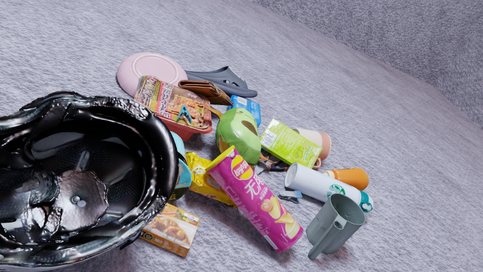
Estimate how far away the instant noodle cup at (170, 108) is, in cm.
82.9
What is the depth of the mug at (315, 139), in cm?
99.2
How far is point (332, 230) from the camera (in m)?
0.673
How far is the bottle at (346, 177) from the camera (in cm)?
95.0
